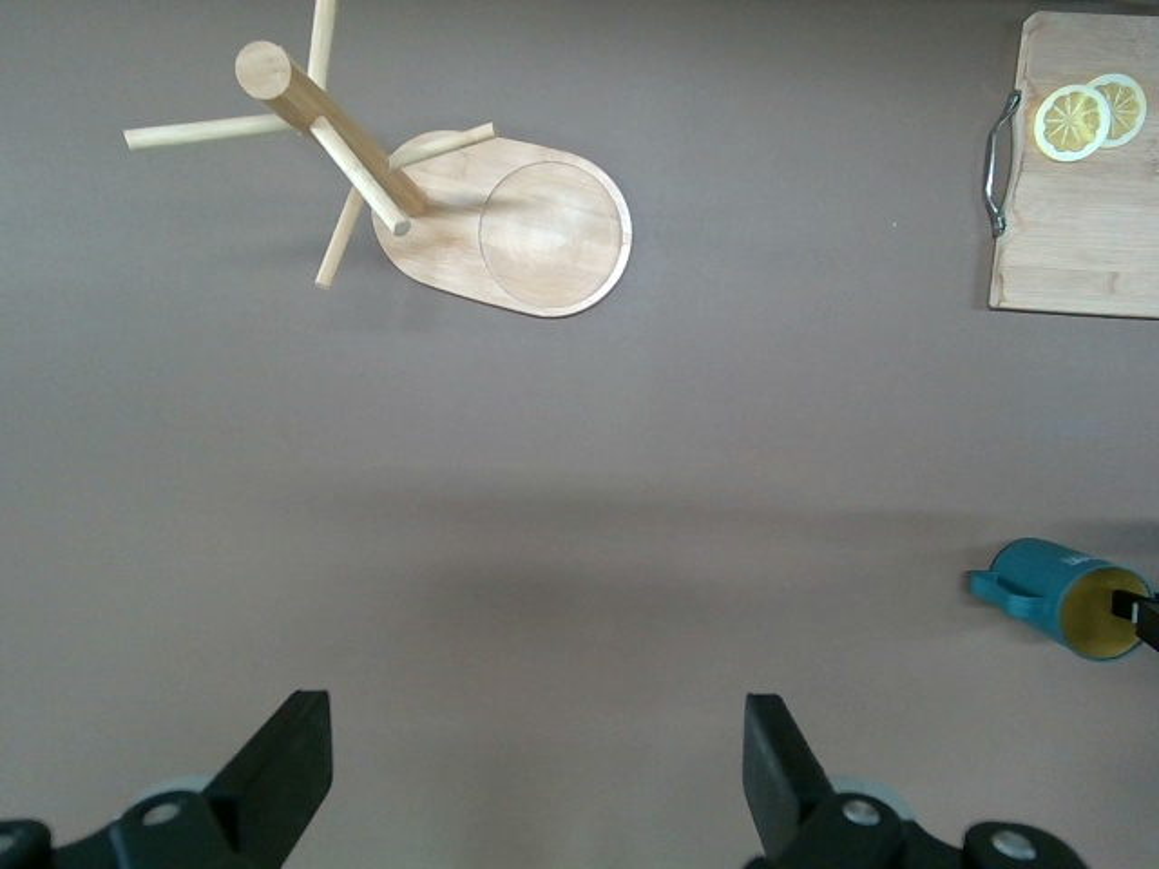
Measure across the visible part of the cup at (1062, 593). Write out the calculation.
Physical span ≈ 7.3 cm
Opposite edges: (1041, 630), (1085, 554)
Apparent span = √((1085 - 1041)² + (630 - 554)²) = 88 px
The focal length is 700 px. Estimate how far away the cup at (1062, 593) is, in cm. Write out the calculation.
Depth = focal length · physical span / apparent span = 700 · 7.3 / 88 = 58.1 cm
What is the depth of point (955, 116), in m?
0.59
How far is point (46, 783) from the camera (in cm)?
65.6
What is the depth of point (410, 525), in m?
0.63
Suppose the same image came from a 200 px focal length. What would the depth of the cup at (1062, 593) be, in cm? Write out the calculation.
Depth = focal length · physical span / apparent span = 200 · 7.3 / 88 = 16.6 cm
